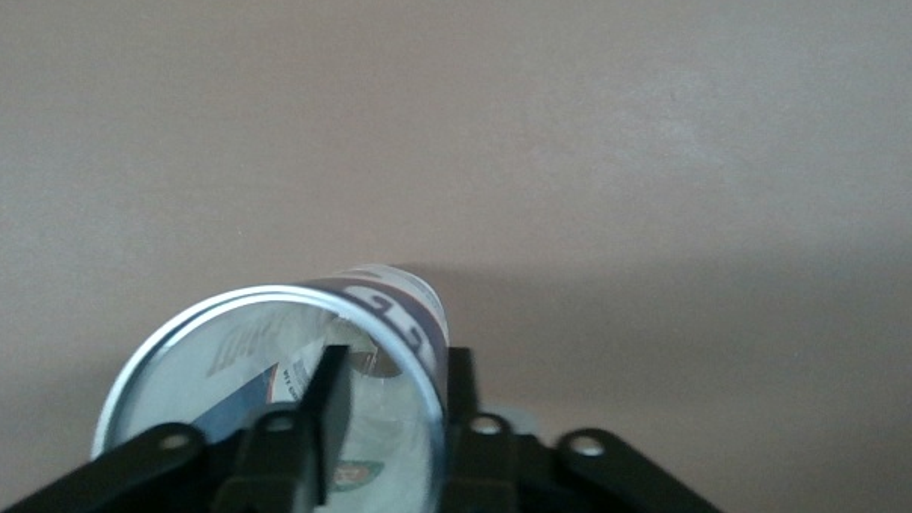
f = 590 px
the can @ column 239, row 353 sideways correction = left: 0.05 meters
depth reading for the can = 0.18 meters
